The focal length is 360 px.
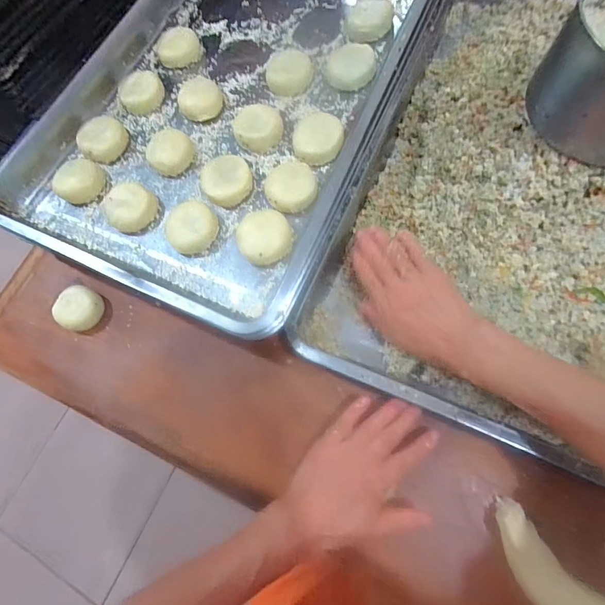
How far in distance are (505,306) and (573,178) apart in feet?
0.412

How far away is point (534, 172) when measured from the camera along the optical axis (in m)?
0.323

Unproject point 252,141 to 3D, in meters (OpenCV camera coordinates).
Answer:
(-0.059, -0.190, 0.419)

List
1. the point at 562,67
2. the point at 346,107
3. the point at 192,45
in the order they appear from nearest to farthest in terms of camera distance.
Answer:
1. the point at 562,67
2. the point at 346,107
3. the point at 192,45

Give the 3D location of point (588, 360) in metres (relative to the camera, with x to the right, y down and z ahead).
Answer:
(0.247, 0.051, 0.307)

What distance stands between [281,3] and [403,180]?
0.339 m

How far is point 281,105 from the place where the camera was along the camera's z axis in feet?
1.511

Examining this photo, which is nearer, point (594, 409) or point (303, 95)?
point (594, 409)

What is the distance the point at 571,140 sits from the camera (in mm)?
307

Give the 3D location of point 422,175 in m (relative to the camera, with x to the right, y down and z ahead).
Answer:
(0.144, -0.152, 0.426)

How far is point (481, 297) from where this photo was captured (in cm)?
33.5

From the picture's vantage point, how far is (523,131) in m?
0.335

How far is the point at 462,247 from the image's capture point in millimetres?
359

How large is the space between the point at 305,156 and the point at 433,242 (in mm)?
177

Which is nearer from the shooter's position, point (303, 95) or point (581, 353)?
point (581, 353)

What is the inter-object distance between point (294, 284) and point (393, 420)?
0.166 metres

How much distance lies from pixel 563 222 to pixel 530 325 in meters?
0.098

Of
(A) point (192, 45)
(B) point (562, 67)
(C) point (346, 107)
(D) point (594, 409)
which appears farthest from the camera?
(A) point (192, 45)

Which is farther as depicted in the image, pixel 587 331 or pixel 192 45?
pixel 192 45

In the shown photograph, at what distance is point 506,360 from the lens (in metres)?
0.281

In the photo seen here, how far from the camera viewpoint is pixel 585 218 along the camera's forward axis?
0.313 m

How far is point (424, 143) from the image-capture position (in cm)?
43.6

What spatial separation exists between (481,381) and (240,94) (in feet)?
1.482
